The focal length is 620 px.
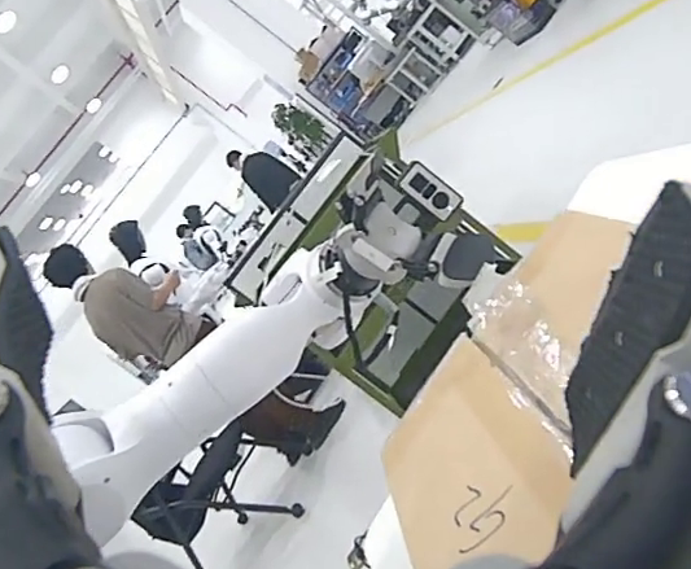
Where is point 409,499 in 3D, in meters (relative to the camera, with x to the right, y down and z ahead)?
(0.041, 0.143, 0.433)

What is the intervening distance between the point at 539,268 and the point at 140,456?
0.398m

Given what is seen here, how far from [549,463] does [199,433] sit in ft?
1.264

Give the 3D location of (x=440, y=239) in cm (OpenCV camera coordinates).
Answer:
(8.4, -4.1, 56.9)

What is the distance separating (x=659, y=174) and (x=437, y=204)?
26.4 cm

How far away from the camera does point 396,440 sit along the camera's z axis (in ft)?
1.642

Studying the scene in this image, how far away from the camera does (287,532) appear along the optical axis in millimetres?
2599

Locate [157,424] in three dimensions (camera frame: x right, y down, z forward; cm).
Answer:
(-17.9, 13.1, 60.3)

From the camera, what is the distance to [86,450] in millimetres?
579

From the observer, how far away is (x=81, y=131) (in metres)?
5.390

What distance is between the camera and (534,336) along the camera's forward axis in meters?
0.412

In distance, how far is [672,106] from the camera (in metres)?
2.016

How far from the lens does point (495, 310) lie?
18.93 inches

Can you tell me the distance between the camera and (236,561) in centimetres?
281.2

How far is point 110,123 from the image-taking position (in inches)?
210.80
